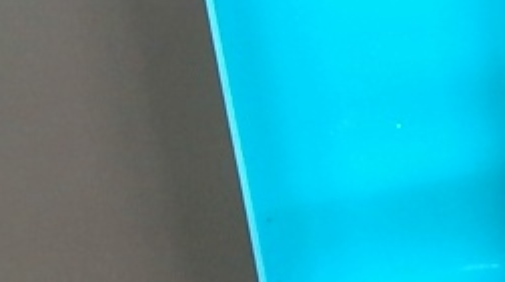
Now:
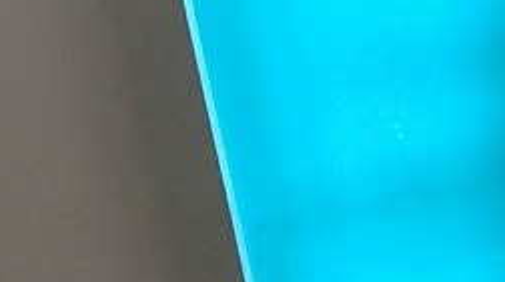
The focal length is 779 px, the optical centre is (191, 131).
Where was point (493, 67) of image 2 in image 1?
[489, 74]
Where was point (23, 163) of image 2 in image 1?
[49, 154]
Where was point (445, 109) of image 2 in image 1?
[444, 112]
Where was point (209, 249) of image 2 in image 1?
[221, 239]
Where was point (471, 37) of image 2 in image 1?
[469, 46]
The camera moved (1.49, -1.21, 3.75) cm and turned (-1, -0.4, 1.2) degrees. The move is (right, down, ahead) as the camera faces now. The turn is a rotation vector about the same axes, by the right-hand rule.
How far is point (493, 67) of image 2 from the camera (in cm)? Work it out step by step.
Match in image 1: (489, 74)
Lens distortion: small
With the camera's turn undone = (489, 74) rotated by (1, 0.4, -1.2) degrees = (494, 54)
Shift in y = 54 − 67 = -13 px
Pixels from centre = 54 − 131 = -77 px
Depth = (focal length × move down − pixels from centre × move ahead) ÷ shift = (779 × (-1.21) − (-77) × 3.75) ÷ (-13) = (-942.59 − (-288.75)) ÷ (-13) = -653.84 ÷ (-13) = 50.3 cm
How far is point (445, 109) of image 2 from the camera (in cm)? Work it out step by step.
Match in image 1: (444, 112)
Lens distortion: small
With the camera's turn undone = (444, 112) rotated by (1, 0.4, -1.2) degrees = (450, 93)
Shift in y = 93 − 109 = -16 px
Pixels from centre = 93 − 131 = -38 px
Depth = (focal length × move down − pixels from centre × move ahead) ÷ shift = (779 × (-1.21) − (-38) × 3.75) ÷ (-16) = (-942.59 − (-142.5)) ÷ (-16) = -800.09 ÷ (-16) = 50.0 cm
